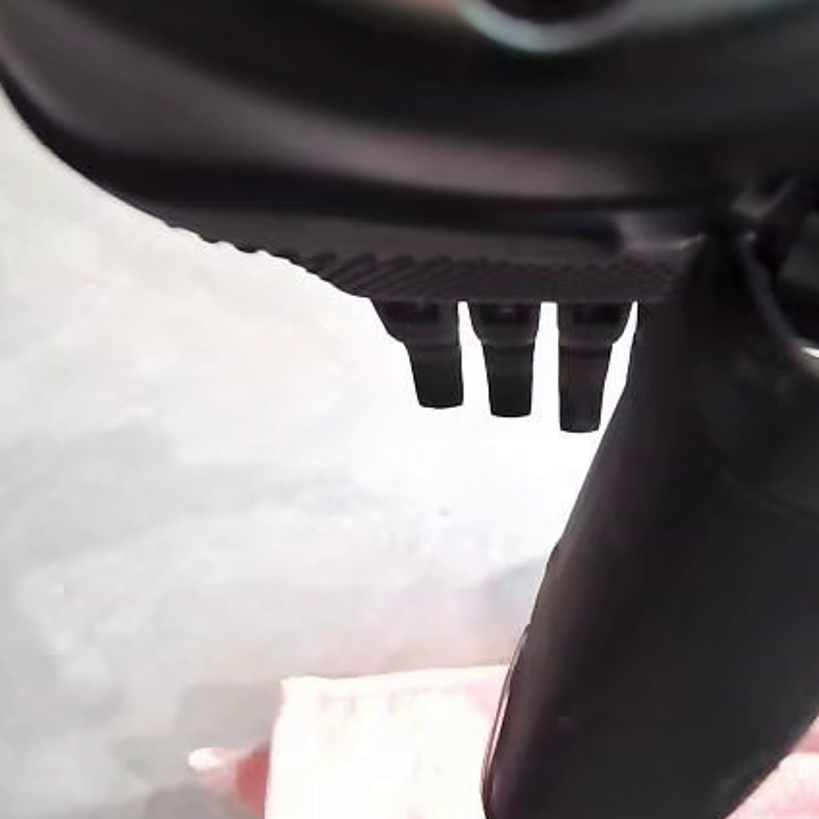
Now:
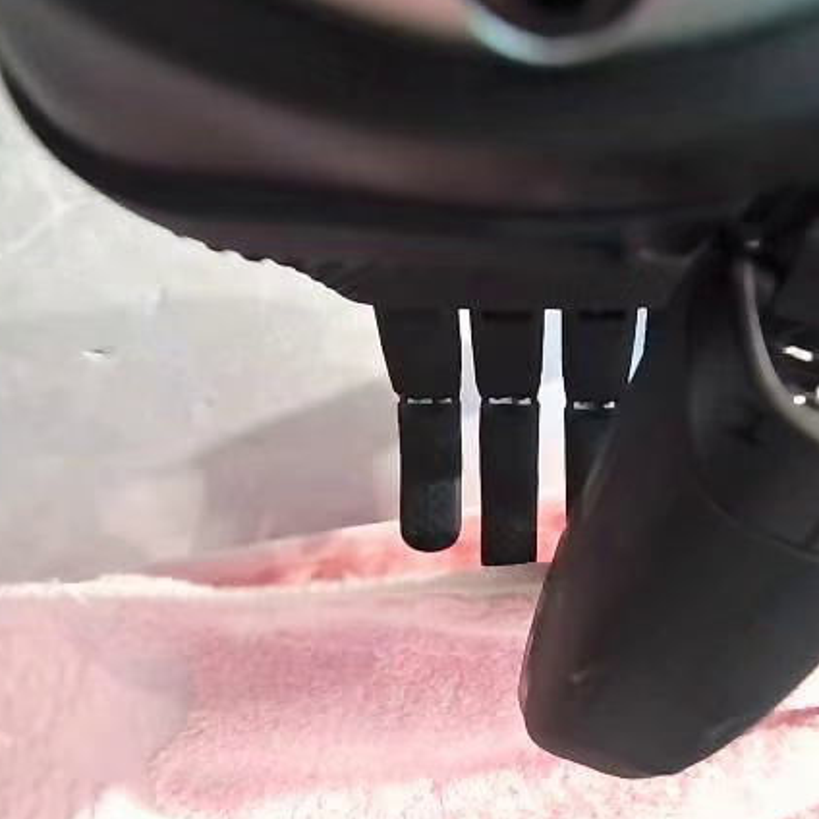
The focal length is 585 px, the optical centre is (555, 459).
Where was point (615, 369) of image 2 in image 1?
moved
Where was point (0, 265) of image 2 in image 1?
out of view
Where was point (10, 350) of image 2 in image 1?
out of view
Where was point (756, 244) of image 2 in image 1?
on the gripper
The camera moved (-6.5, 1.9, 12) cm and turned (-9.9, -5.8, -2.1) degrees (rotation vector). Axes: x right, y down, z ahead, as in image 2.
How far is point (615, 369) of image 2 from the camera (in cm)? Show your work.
In image 1: it moved, so can't triangulate
Depth ~ 15.0 cm
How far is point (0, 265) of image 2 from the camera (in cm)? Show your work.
In image 1: out of view, so can't triangulate
Depth ~ 27.3 cm
